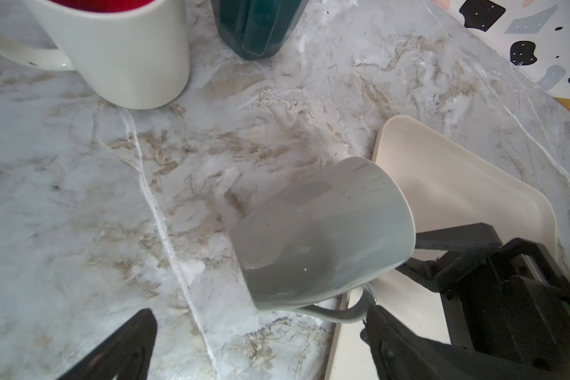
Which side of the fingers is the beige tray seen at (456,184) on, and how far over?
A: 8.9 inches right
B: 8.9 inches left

A: 8.9 inches right

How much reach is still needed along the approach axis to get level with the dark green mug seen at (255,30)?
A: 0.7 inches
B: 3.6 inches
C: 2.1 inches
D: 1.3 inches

B: 3.6 inches

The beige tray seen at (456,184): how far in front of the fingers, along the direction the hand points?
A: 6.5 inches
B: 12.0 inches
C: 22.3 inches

A: 6.5 inches

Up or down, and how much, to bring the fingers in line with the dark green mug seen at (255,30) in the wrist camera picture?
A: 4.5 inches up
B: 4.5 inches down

A: 4.5 inches up

